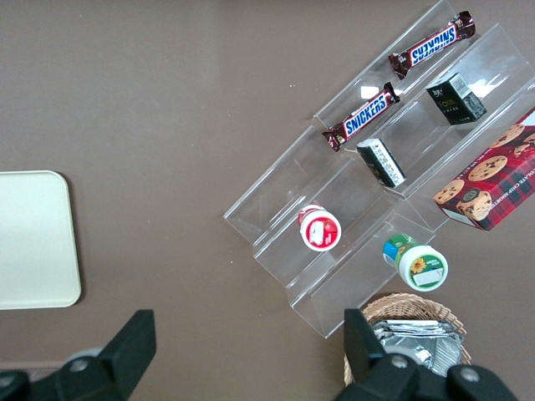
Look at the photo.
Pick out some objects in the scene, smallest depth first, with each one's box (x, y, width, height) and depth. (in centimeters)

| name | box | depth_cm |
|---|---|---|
| white green-labeled jar | [383, 234, 65, 58] | 36.6 |
| white red-labeled jar | [298, 204, 44, 47] | 41.4 |
| chocolate candy bar | [357, 139, 48, 49] | 42.2 |
| small black box | [426, 73, 61, 51] | 43.4 |
| chocolate candy bar | [323, 82, 77, 69] | 50.5 |
| clear acrylic display rack | [224, 1, 309, 337] | 53.5 |
| wicker basket | [344, 293, 127, 92] | 62.2 |

